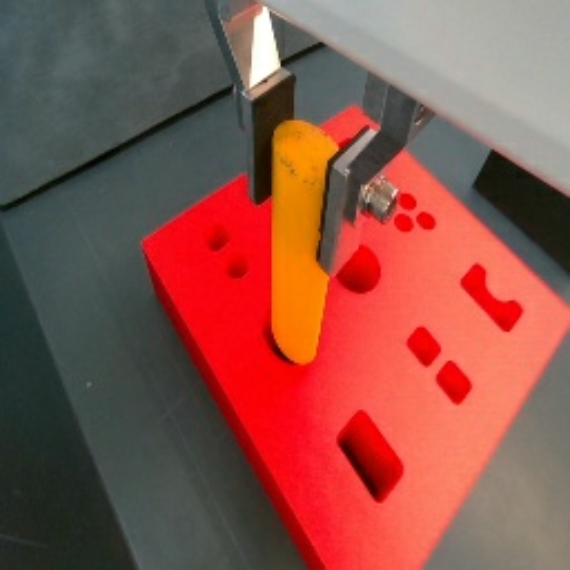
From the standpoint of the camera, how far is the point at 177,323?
0.259 metres

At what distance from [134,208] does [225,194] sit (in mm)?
107

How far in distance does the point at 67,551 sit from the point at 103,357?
0.371 feet

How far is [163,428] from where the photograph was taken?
242mm

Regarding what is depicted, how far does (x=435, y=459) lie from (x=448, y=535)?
0.060 m

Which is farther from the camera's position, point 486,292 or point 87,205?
point 87,205

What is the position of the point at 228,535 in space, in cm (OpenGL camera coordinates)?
(-3.1, -11.7, -21.8)

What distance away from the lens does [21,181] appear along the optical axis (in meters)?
0.316

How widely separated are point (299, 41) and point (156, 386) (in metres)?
0.368

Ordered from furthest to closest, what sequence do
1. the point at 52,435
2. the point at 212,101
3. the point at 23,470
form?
the point at 212,101 → the point at 52,435 → the point at 23,470

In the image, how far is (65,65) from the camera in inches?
12.71

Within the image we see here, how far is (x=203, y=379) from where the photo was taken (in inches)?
10.23

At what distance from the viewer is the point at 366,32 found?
7.0 cm

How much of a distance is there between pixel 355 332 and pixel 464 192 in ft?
0.747

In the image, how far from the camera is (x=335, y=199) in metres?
0.114

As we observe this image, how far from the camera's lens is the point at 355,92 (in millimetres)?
433

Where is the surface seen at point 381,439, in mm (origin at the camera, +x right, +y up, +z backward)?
(61, -68, -205)

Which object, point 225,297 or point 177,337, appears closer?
point 225,297

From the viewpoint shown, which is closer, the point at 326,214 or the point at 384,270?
the point at 326,214

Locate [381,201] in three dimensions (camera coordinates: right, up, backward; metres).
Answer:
(0.032, 0.020, -0.107)

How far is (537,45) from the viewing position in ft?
0.174

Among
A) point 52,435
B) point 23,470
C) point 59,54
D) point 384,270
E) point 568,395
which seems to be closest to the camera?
point 23,470

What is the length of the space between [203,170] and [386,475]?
0.875 ft
